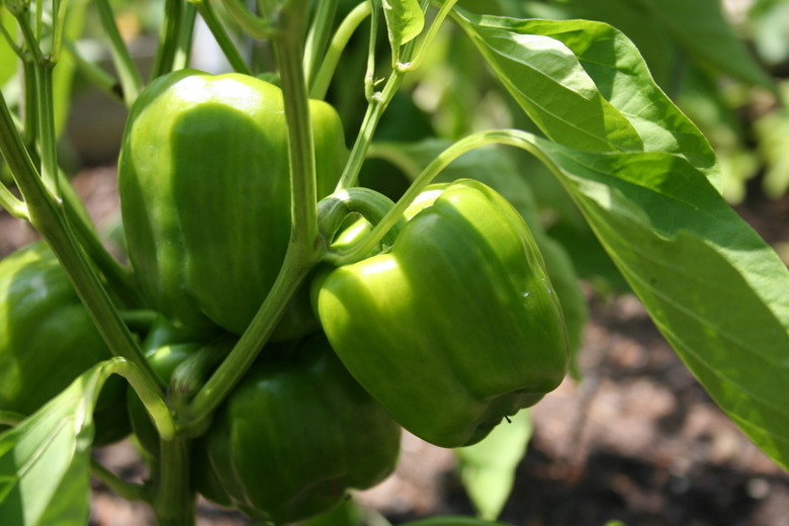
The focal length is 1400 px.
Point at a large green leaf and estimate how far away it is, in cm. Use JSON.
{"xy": [593, 80], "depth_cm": 45.1}
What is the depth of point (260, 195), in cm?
45.7
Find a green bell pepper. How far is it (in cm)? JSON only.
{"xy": [449, 318], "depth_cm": 43.2}
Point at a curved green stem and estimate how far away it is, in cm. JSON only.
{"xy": [427, 180], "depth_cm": 43.7}
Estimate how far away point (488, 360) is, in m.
0.44
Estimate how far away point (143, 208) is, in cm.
47.0
